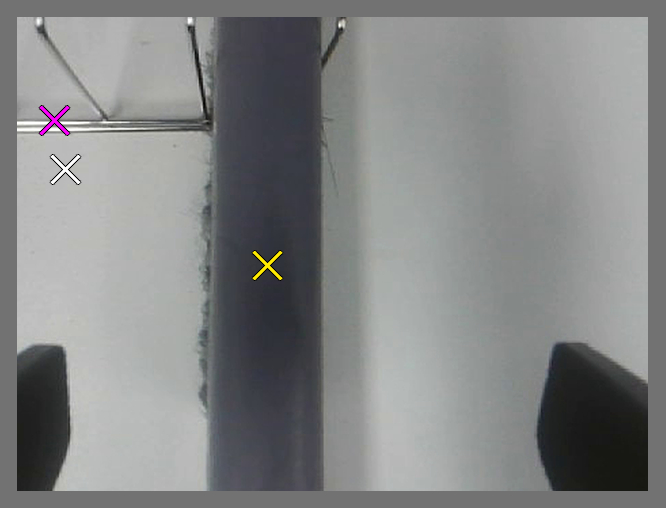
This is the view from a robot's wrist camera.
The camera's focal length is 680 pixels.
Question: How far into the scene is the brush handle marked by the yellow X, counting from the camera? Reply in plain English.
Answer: From where the picture was taken, the brush handle marked by the yellow X is about 166 mm away.

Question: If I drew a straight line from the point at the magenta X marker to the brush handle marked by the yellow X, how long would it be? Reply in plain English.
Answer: In the real scene, the point at the magenta X marker and the brush handle marked by the yellow X are separated by 142 mm, point to point.

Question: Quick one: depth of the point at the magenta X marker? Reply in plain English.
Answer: In this image, the depth of the point at the magenta X marker is roughly 259 mm.

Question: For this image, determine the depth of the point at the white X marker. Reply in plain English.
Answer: The range from the camera to the point at the white X marker is 261 mm.

